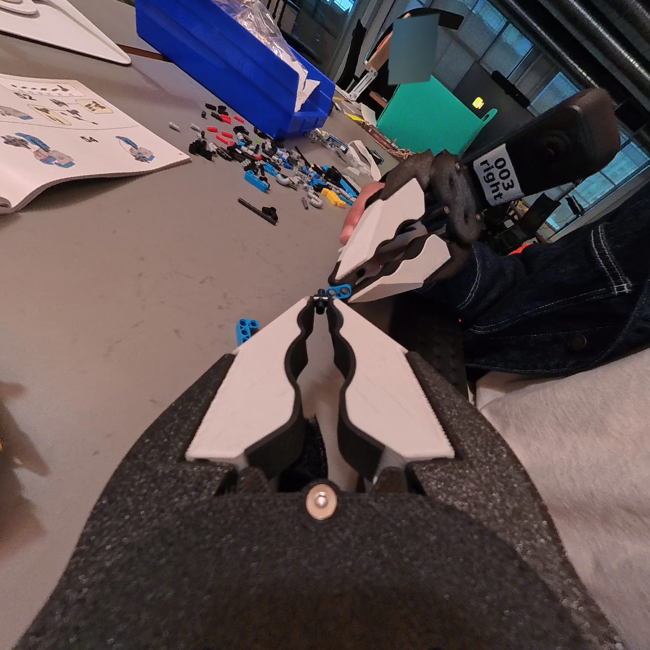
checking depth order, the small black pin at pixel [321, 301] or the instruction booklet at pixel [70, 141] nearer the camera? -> the small black pin
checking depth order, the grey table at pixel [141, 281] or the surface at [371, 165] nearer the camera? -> the grey table at pixel [141, 281]
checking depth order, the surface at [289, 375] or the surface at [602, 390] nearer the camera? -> the surface at [289, 375]
